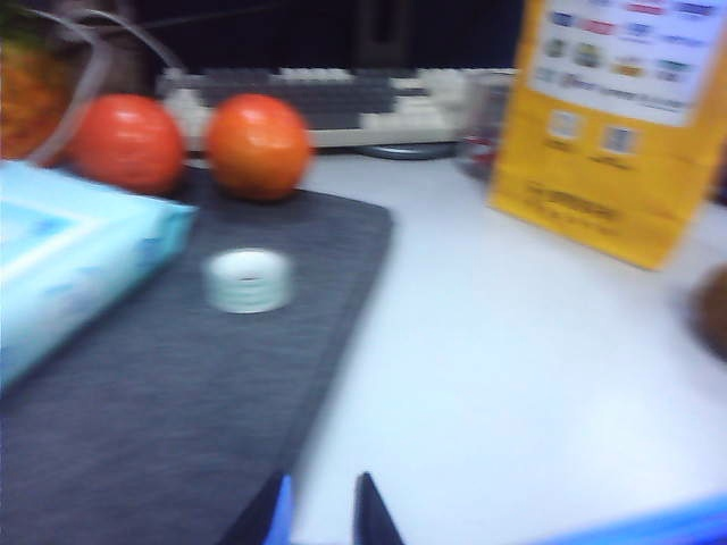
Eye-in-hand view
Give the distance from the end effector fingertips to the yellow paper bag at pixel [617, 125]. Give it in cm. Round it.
37 centimeters.
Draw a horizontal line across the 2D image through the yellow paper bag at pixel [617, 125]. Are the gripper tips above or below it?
Below.
